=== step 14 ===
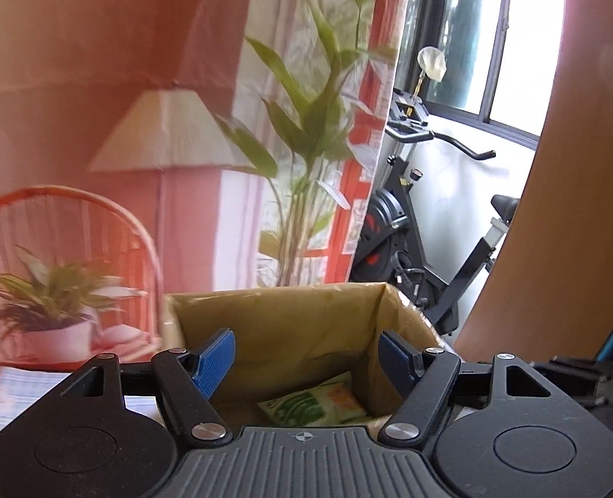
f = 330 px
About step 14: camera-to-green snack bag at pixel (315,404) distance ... 15 inches
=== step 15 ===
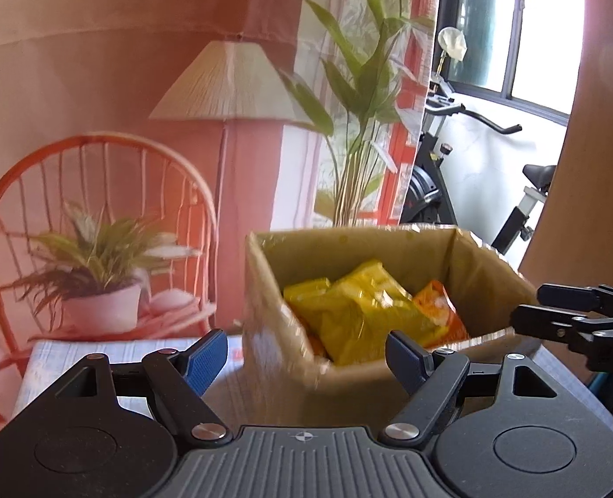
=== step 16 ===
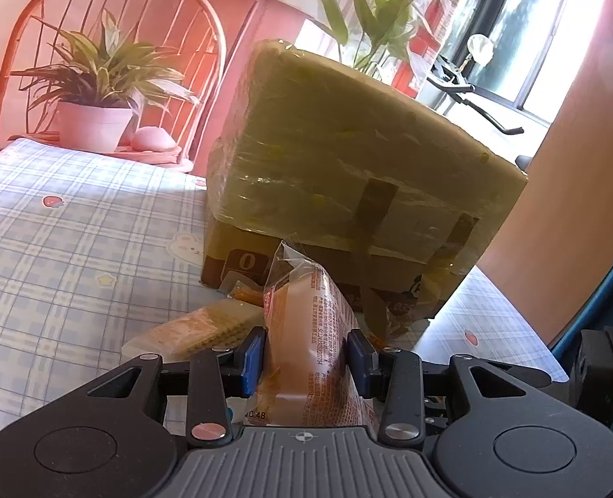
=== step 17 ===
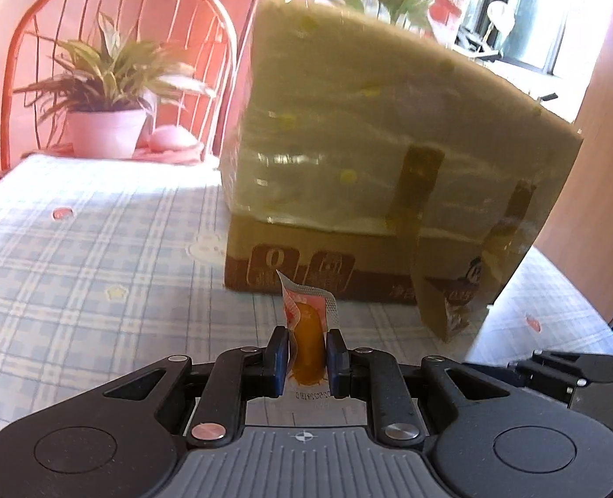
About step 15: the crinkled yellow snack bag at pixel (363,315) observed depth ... 11 inches
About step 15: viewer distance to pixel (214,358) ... 5 inches
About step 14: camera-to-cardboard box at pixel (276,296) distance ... 15 inches
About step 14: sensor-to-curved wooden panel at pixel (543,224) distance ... 20 inches
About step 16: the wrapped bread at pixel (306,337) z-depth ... 5 inches
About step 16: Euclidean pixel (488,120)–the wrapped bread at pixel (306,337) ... 63 inches
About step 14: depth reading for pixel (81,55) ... 12 inches
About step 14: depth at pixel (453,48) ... 58 inches
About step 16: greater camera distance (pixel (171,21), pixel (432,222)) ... Pixel (171,21)
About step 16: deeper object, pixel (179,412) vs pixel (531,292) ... Pixel (531,292)
